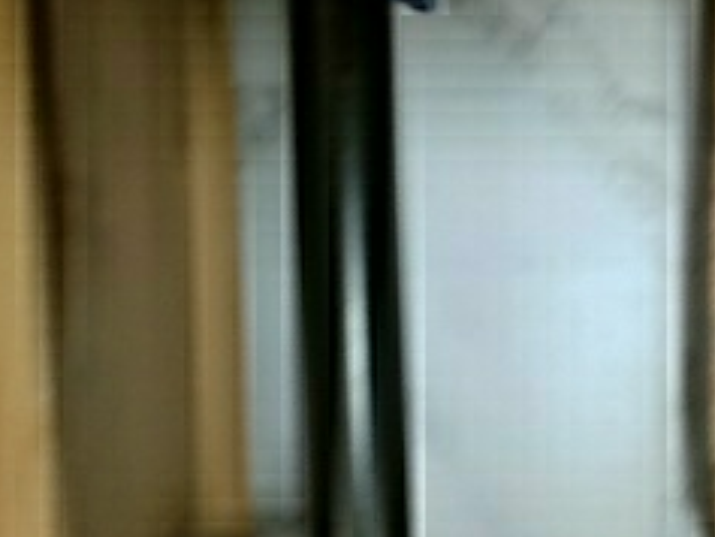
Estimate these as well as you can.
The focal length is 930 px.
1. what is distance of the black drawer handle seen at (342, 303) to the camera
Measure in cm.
roughly 17.8 cm
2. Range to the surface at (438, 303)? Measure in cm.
roughly 26.5 cm
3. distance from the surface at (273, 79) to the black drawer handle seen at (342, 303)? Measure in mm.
roughly 106 mm
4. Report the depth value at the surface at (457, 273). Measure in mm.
roughly 263 mm
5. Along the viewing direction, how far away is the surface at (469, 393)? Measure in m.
roughly 0.266 m
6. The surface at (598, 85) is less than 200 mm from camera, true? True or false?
false
